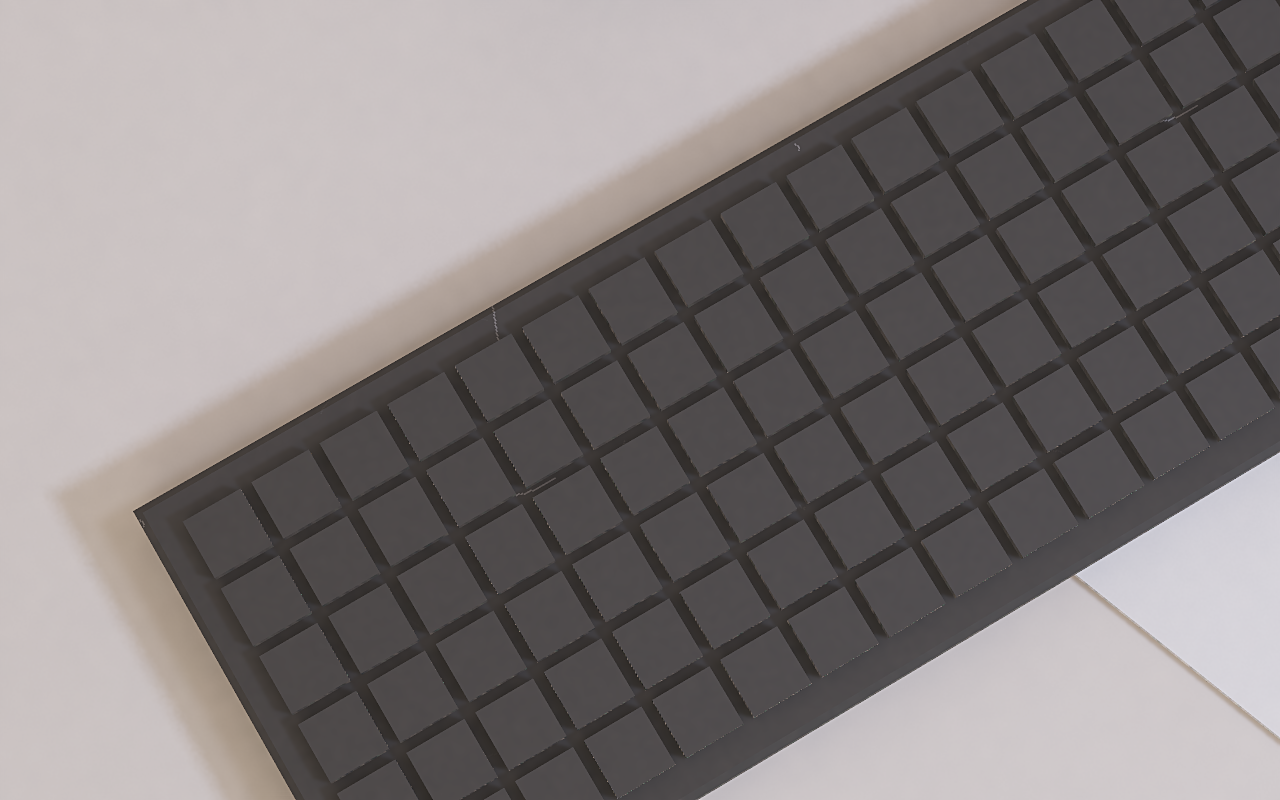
Find the depth of the point at <1205, 510>. Round it.
Close to 71 cm.
From this vantage point, how far off is the keyboard located at <771, 429>? Round it.
Somewhere near 70 cm.
Straight-line distance, the point at <785, 91> to the keyboard located at <771, 429>? Round it.
Looks like 9 cm.
Under 30 cm from the camera, the point at <708, 737>? Return a boolean.
false
If I'm looking through this camera, how far away is the point at <309, 316>? Round it.
Close to 72 cm.
What's the range from the camera to the point at <720, 527>? Round it.
That's 70 cm.
Camera-to-point at <723, 565> range? Round it.
About 69 cm.
